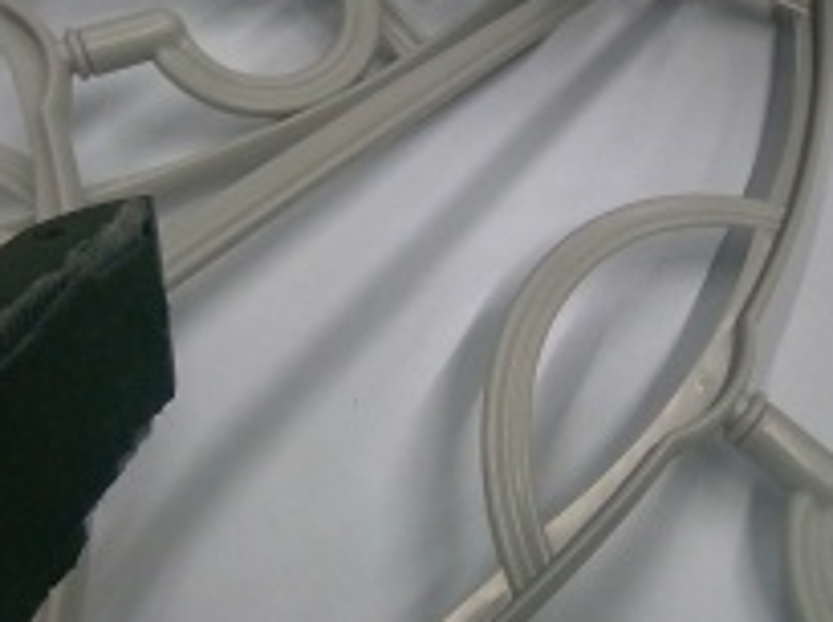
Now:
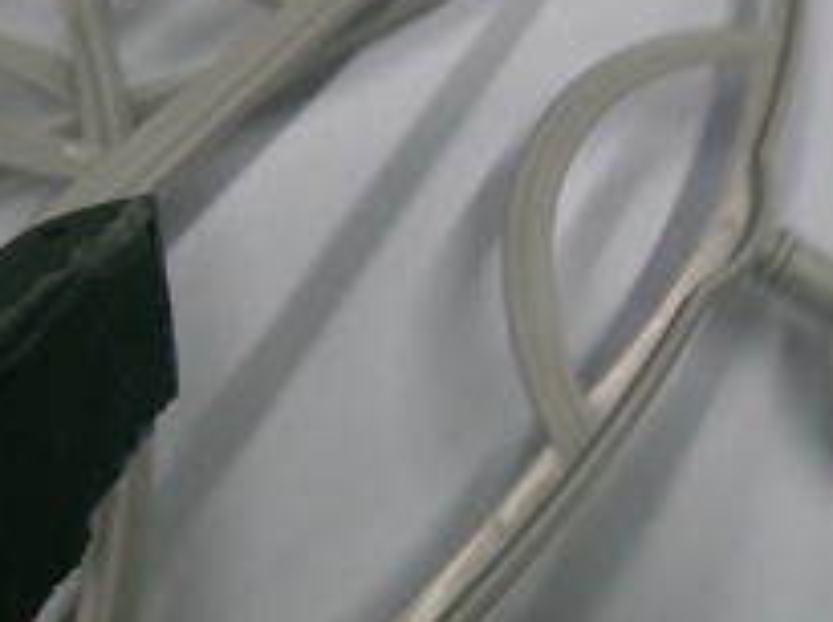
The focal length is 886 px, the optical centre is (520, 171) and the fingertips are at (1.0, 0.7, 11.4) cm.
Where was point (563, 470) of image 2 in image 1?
[510, 594]
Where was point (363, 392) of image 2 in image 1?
[314, 504]
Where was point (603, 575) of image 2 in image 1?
out of view
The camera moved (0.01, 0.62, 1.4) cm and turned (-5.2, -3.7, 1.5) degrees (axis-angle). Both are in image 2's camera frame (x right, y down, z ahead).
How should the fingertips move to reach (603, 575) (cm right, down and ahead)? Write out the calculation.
Same point in image 1: out of view, so can't triangulate
Depth: about 16.5 cm
Right of the camera = (x - centre x) * depth / focal length = (603 - 520) * 16.5 / 886 = 1.5 cm
Down from the camera = (y - centre y) * depth / focal length = (575 - 171) * 16.5 / 886 = 7.5 cm
From the fingertips = (right, down, depth) - fingertips = (1.5, 7.5, 16.5) - (1.0, 0.7, 11.4) = (0.5, 6.8, 5.1) cm
Between the fingers? no
